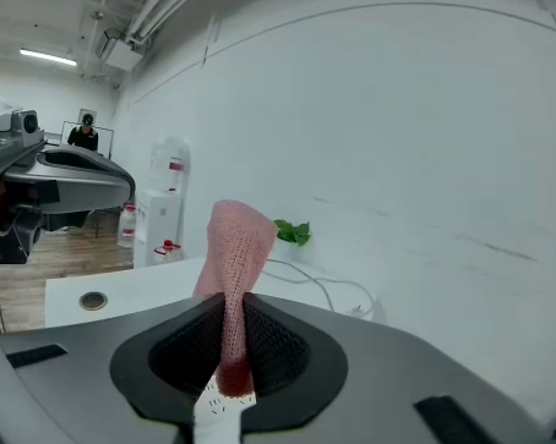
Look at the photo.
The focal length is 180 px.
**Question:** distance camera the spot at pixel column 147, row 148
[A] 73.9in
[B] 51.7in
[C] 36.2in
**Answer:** A

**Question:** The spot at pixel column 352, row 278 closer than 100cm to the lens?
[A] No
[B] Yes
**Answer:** B

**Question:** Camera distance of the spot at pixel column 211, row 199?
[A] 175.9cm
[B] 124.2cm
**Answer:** B

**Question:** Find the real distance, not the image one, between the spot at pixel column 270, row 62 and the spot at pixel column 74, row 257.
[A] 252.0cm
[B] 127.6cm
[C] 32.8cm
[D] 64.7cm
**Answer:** A

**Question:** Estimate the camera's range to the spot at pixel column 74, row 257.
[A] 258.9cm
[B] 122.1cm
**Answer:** B

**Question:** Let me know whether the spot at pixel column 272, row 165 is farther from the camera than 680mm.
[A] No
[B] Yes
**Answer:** B

